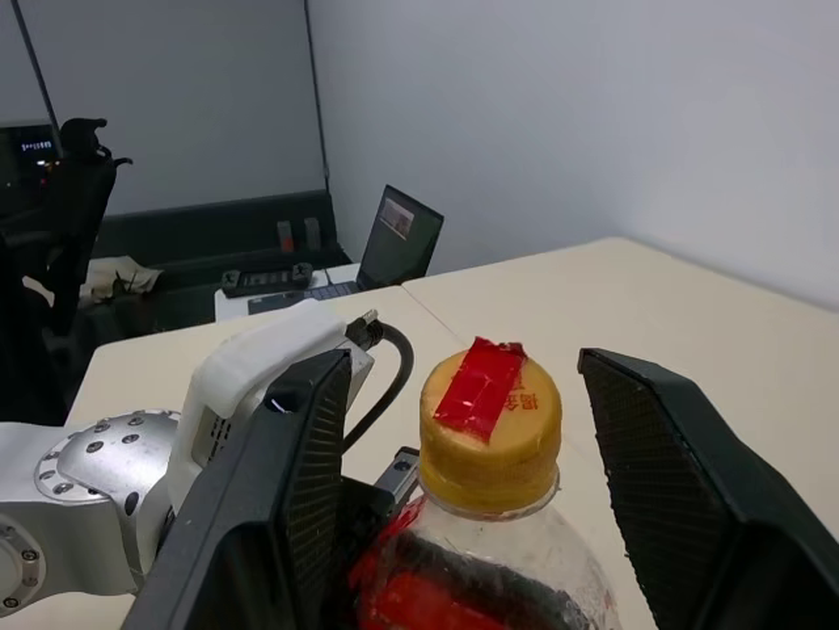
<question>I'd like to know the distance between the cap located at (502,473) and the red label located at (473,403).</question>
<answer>Just about 1.3 cm.</answer>
